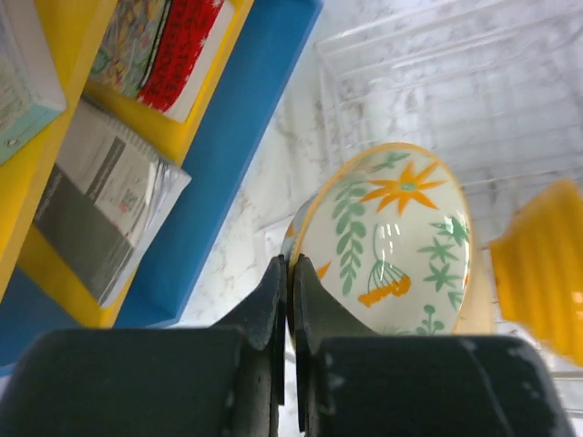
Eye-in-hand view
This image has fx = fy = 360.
Question: Work out how far the spot at <216, 140> is from the camera's viewpoint.
Answer: About 0.526 m.

Question: Tell which is farther away: the spot at <4, 257> or the spot at <421, 139>.
Answer: The spot at <421, 139>.

Question: Which one's further back, the spot at <381, 119> or the spot at <265, 303>?
Answer: The spot at <381, 119>.

Question: What's the z-distance of the spot at <198, 110> from the camera?
Answer: About 0.384 m.

Question: What's the camera depth reading for the spot at <35, 299>?
Answer: About 0.432 m.

Question: What's the distance between the spot at <35, 299> and the spot at <198, 110>?
Answer: About 0.306 m.

Question: How far does the spot at <381, 119> sit from the spot at <265, 303>?
Answer: About 0.404 m.

